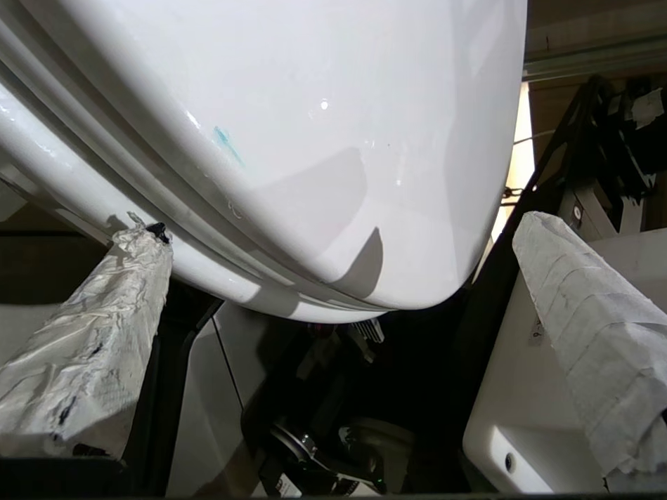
> The cleaner at (225, 143) closer than 60 millimeters to the lens? Yes or no?
No
> The toilet bowl at (287, 138) closer than 70 millimeters to the lens? Yes or no?
No
> The spot at pixel (108, 129) closer than 150 millimeters to the lens? Yes or no?
Yes
> The spot at pixel (269, 340) closer than 300 millimeters to the lens? Yes or no?
No
> The spot at pixel (32, 183) closer than 50 millimeters to the lens? Yes or no?
No
> The spot at pixel (223, 244) closer than 340 millimeters to the lens? Yes or no?
Yes
